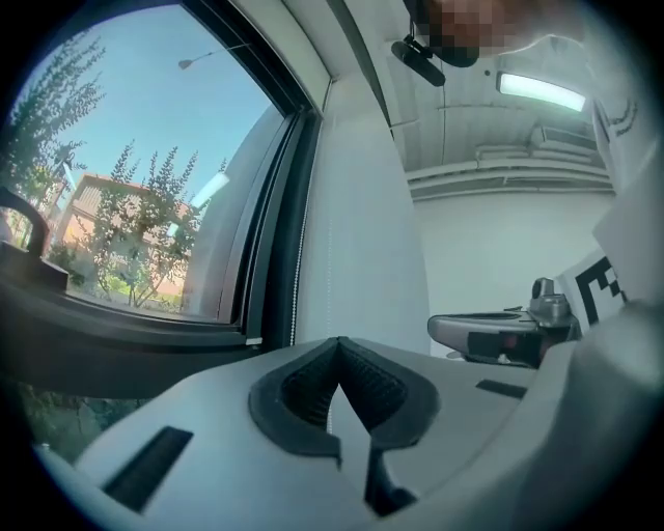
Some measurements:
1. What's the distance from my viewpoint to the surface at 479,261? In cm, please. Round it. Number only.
124
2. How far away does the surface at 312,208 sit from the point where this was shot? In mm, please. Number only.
351
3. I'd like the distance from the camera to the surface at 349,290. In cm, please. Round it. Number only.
25
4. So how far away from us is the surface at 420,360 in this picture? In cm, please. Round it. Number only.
7
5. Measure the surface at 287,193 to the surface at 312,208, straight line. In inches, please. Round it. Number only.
3
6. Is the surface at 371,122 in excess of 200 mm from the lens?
yep
